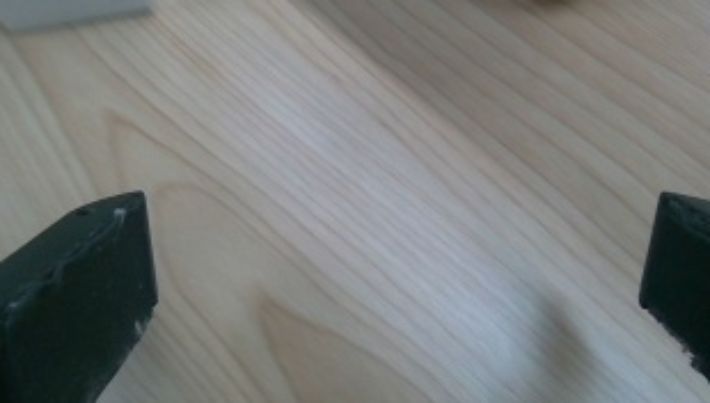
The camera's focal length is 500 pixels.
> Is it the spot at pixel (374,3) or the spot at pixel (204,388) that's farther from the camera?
The spot at pixel (374,3).
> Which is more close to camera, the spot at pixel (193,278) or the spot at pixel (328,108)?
The spot at pixel (193,278).
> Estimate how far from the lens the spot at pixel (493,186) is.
~13.3 cm.
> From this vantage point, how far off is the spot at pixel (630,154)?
~13.7 cm.
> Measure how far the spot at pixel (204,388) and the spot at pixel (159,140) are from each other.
~6.8 cm.
